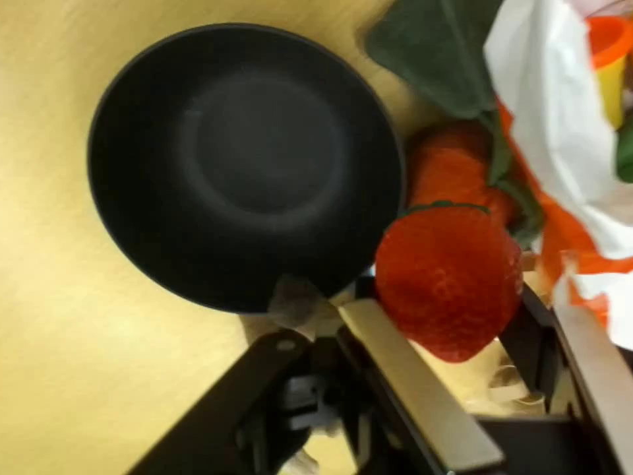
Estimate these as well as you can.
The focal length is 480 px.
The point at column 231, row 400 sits 3.8 inches from the camera.
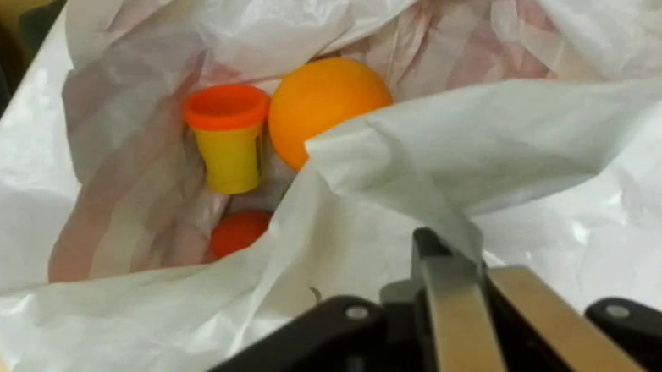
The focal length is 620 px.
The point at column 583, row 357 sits 3.9 inches from the camera.
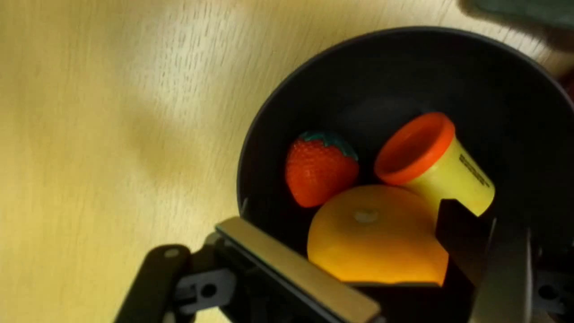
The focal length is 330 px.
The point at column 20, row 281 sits 13.4 inches from the camera.
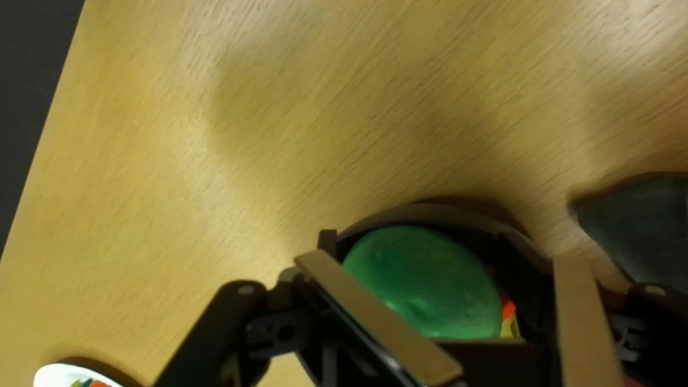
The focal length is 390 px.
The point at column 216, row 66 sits 10.1 inches from the camera.
